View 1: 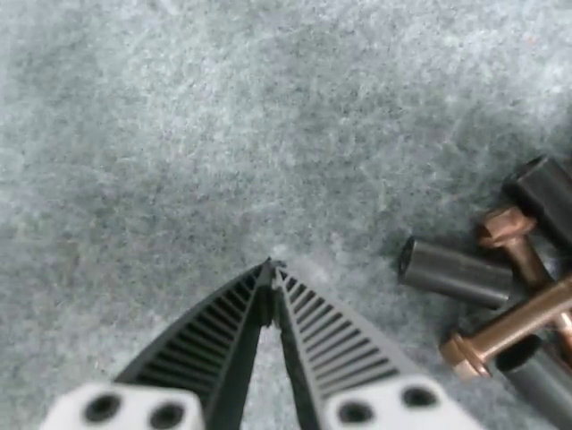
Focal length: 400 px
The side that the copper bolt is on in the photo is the right.
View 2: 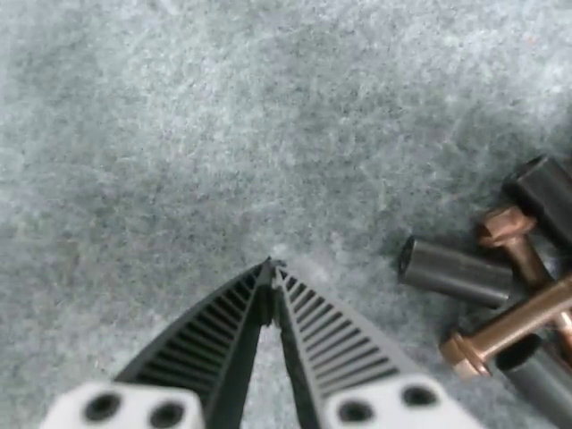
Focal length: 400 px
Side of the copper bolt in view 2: right.
